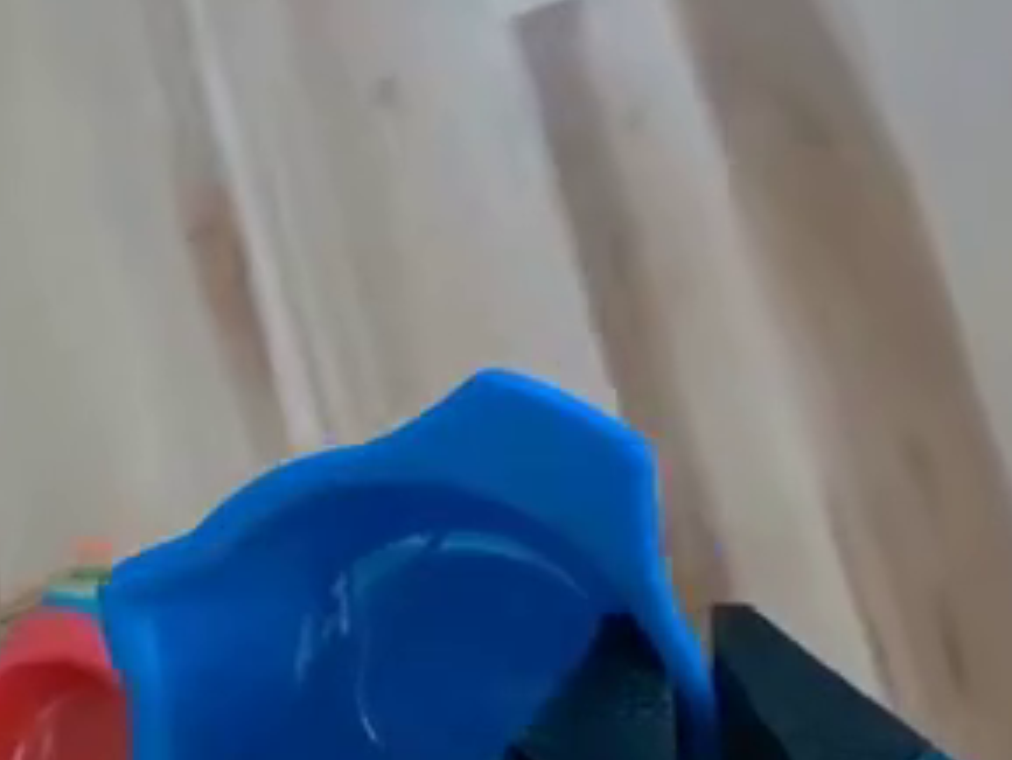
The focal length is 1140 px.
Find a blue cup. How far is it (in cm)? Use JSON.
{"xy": [355, 628], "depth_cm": 11.2}
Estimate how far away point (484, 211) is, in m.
0.307
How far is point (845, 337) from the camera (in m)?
0.289
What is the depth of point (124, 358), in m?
0.319
